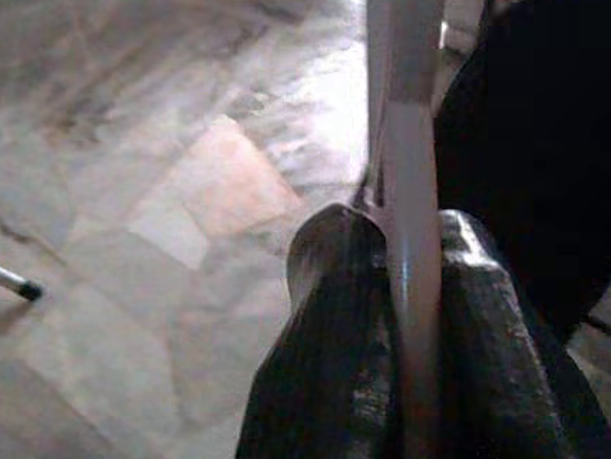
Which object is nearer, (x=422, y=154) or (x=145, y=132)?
(x=422, y=154)

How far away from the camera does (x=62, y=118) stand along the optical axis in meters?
1.17

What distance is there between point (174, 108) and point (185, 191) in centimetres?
25.1

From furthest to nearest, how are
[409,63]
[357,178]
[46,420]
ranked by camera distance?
[357,178]
[46,420]
[409,63]

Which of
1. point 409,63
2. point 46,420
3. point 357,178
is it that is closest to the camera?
point 409,63

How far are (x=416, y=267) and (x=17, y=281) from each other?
912 millimetres

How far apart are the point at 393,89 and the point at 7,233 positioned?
40.03 inches

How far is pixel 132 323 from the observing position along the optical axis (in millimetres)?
891

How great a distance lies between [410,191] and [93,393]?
0.83 meters

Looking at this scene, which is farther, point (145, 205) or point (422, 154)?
point (145, 205)

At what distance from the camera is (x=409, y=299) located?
6.7 centimetres

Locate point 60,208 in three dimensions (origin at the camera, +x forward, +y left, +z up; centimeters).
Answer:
(101.4, 41.2, 3.6)

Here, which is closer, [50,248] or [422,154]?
[422,154]

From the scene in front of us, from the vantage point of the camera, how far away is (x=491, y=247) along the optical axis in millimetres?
73

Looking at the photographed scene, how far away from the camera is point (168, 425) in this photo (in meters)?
0.80

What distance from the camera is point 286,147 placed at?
119.9 cm

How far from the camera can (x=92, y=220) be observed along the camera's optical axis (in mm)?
1007

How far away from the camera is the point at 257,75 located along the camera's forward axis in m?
1.36

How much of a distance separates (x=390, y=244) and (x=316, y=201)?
3.391 ft

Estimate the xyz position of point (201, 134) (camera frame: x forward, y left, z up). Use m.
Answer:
(1.191, 0.209, 0.194)

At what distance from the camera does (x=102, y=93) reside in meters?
1.24

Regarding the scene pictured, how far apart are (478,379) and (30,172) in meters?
1.13

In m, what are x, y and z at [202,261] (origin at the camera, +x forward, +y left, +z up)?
(0.977, 0.167, -0.053)
